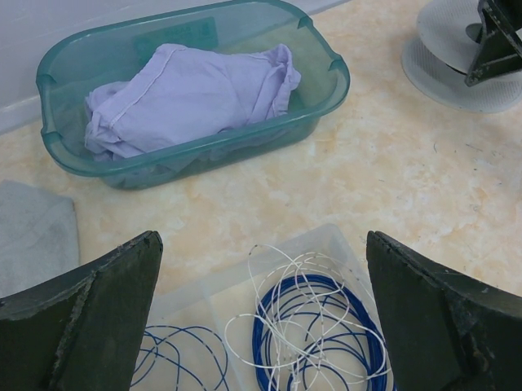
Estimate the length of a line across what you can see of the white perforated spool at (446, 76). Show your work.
True span: about 18.4 cm
Opposite edges: (402, 59), (515, 104)
Apparent span = sqrt((515 - 402)^2 + (104 - 59)^2) = 122 px
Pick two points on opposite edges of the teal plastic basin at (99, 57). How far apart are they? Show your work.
True span: about 36.4 cm
Opposite edges: (43, 124), (343, 59)
Apparent span = sqrt((343 - 43)^2 + (124 - 59)^2) = 307 px
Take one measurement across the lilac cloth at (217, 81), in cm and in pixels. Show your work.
True span: about 24.8 cm
Opposite edges: (92, 116), (292, 61)
Apparent span = sqrt((292 - 92)^2 + (116 - 61)^2) = 207 px
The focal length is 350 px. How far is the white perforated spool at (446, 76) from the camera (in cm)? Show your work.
Depth = focal length * true span / apparent span = 350 * 18.4 / 122 = 52.8 cm
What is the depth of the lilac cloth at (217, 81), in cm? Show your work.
Depth = focal length * true span / apparent span = 350 * 24.8 / 207 = 41.9 cm
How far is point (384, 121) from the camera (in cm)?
51.0
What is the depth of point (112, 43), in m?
0.488
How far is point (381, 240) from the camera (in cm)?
13.4
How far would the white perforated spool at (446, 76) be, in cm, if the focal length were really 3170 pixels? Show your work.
Depth = focal length * true span / apparent span = 3170 * 18.4 / 122 = 478.1 cm
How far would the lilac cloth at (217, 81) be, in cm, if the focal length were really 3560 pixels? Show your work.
Depth = focal length * true span / apparent span = 3560 * 24.8 / 207 = 426.5 cm
